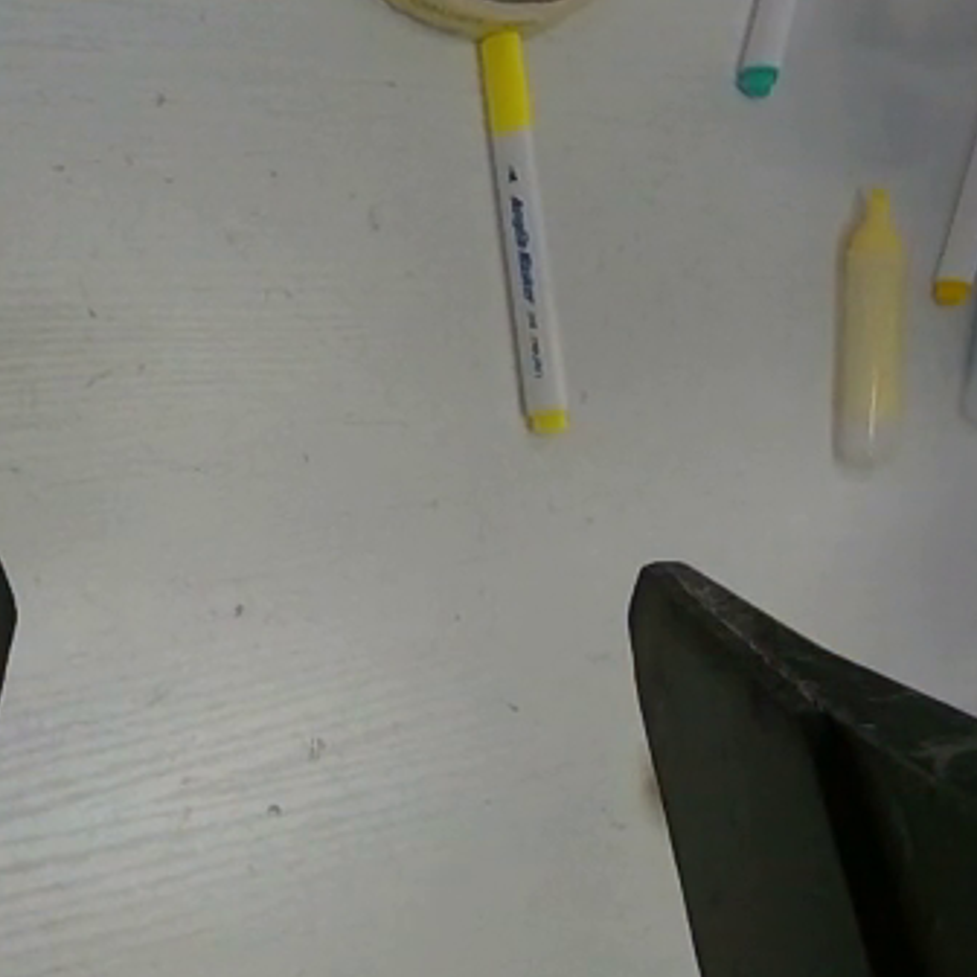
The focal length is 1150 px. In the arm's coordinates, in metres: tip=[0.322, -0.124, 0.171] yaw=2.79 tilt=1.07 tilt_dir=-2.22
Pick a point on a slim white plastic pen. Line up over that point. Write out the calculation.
Slim white plastic pen: at (504, 65)
Going straight down, the gripper lands at: (39, 582)
Error right in the picture ≈ 0.129 m
Error up in the picture ≈ 0.156 m
Picture right, in the arm's axes = (cos(yaw), sin(yaw)) = (cos(2.79), sin(2.79)) = (-0.939, 0.344)
Picture up, in the arm's axes = (-sin(yaw), cos(yaw)) = (-0.344, -0.939)
Move = error right × picture right + error up × picture up = 0.129 × (-0.939, 0.344) + 0.156 × (-0.344, -0.939) = (-0.175, -0.102) m
Target = tip + move = (0.322, -0.124) + (-0.175, -0.102) = (0.147, -0.226) m
Distance to move = √((-0.175)² + (-0.102)²) = 0.203 m
Lined up before moving (within 0.02 m)? 0.203 ≥ 0.02, so no
